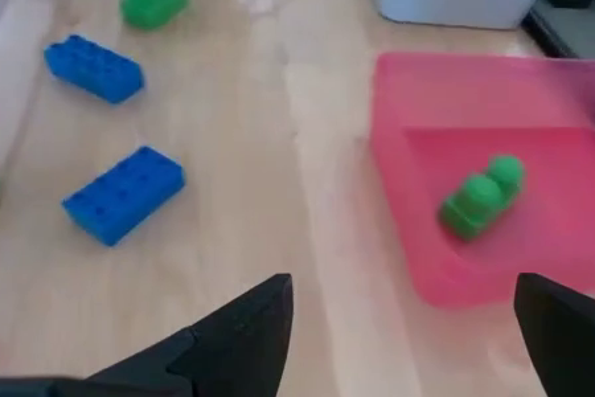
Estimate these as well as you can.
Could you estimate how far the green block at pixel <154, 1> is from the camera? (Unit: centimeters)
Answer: ~36.6 cm.
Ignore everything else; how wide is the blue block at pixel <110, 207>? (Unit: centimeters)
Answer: ~3.4 cm.
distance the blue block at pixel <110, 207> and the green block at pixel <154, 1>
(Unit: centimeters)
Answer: ~22.1 cm.
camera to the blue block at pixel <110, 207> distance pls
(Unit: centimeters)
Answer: ~24.1 cm.
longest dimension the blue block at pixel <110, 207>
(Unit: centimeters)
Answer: ~6.1 cm.
